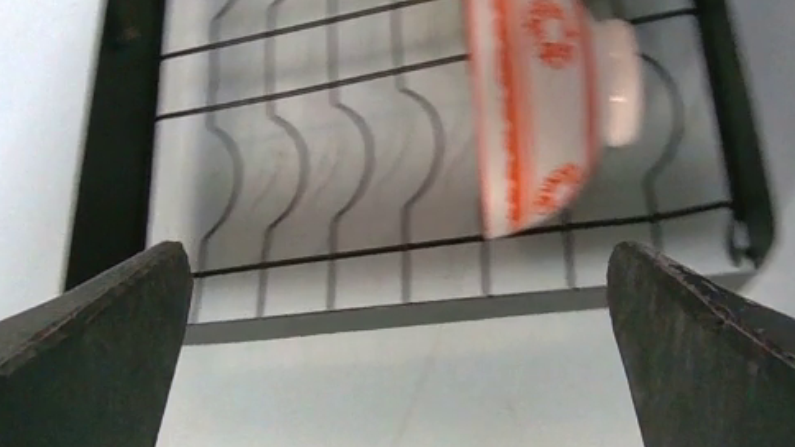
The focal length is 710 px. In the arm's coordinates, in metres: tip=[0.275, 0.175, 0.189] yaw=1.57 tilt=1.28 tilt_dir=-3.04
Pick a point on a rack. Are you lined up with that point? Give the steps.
Rack: pixel (312, 179)
Where the gripper would land, going straight down: (535, 357)
Error right in the image ~ -0.097 m
Error up in the image ~ 0.086 m
Image right, in the arm's axes = (cos(yaw), sin(yaw)) = (cos(1.57), sin(1.57)) = (0.001, 1.000)
Image up, in the arm's axes = (-sin(yaw), cos(yaw)) = (-1.000, 0.001)
Move = error right * image right + error up * image up = -0.097 * (0.001, 1.000) + 0.086 * (-1.000, 0.001) = (-0.086, -0.097) m
Goal = tip + move = (0.275, 0.175) + (-0.086, -0.097) = (0.189, 0.078) m
Distance to move = sqrt((-0.086)**2 + (-0.097)**2) = 0.130 m
Lined up (within 0.02 m)? 0.130 >= 0.02, so no
